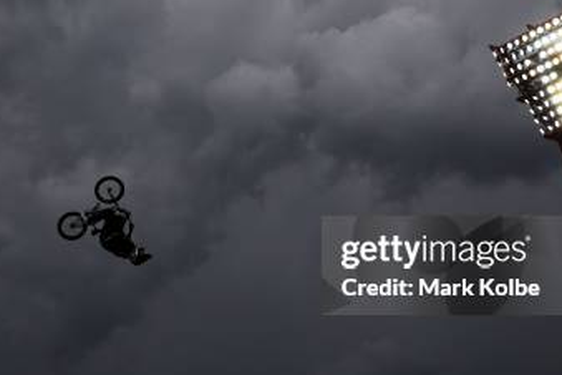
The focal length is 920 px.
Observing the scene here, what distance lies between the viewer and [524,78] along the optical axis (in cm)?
3322

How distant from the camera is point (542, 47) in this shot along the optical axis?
108 ft

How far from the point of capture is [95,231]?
25.5 metres

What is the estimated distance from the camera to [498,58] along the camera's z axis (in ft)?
110

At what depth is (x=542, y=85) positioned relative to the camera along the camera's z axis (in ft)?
109

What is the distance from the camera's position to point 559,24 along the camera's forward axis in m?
32.6
